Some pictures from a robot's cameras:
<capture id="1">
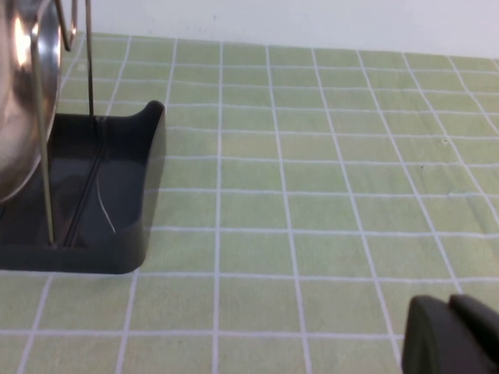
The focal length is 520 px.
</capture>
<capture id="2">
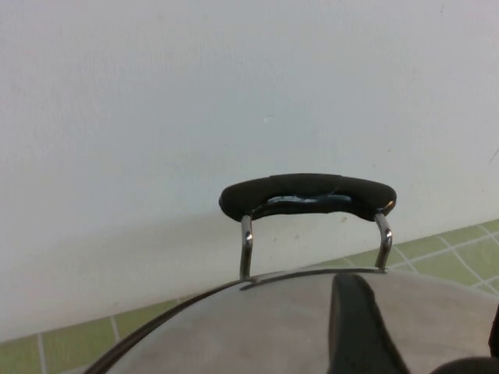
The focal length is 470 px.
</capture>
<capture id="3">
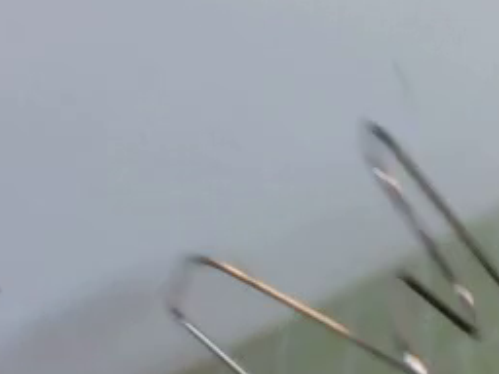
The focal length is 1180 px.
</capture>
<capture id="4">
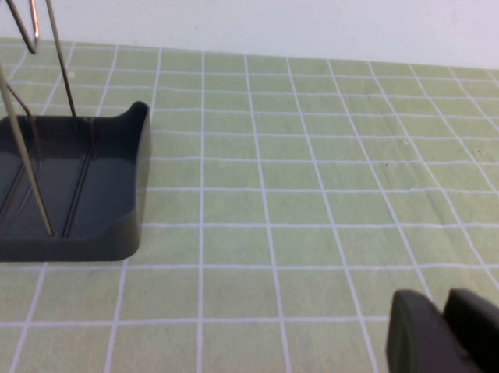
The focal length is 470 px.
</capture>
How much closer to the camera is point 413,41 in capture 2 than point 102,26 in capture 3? 28.8 centimeters
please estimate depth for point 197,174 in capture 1 Approx. 40.5 centimeters
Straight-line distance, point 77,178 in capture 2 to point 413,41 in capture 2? Approx. 23.4 centimeters
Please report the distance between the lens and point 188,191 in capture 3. Approx. 65.2 centimeters
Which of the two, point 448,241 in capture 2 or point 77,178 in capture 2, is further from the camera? Point 448,241 in capture 2
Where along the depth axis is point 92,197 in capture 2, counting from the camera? Approx. 29.7 centimeters
